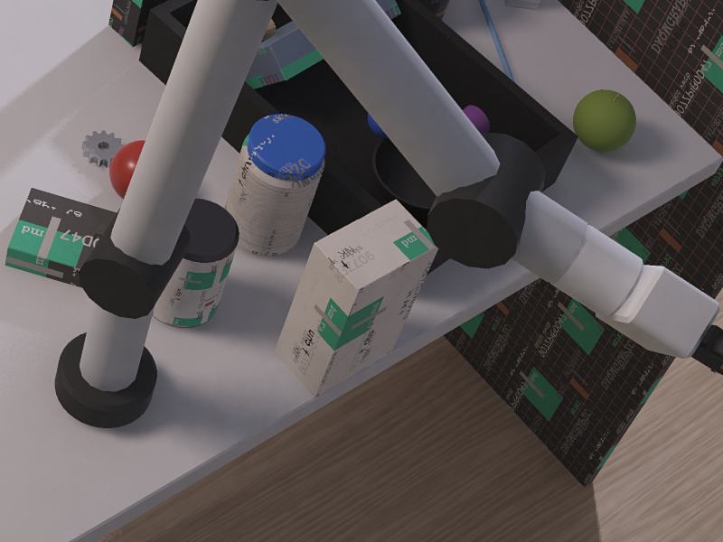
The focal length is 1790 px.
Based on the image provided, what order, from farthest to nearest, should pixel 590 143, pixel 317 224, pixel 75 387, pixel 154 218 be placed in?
pixel 590 143 → pixel 317 224 → pixel 75 387 → pixel 154 218

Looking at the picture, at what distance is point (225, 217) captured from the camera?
1.64 m

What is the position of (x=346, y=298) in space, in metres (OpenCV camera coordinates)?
(-0.013, 0.024, 1.564)

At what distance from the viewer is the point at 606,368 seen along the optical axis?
266.6cm

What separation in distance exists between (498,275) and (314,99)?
278 millimetres

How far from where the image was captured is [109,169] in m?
1.74

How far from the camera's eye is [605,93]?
6.357ft

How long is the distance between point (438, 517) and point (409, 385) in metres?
0.24

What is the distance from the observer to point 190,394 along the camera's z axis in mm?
1642

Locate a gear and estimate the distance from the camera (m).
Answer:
(98, 143), 1.786 m

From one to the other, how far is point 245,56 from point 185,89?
2.23 inches

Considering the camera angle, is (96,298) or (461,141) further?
(96,298)

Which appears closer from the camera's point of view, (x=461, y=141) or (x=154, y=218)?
(x=461, y=141)

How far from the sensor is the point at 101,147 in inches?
70.69

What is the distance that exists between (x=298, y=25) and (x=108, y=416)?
0.51 metres

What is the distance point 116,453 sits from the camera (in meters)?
1.58

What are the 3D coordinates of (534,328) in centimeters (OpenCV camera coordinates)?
(26.6, 8.8, 275.6)

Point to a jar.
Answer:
[276,182]

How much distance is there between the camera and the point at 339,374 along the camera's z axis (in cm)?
167.2
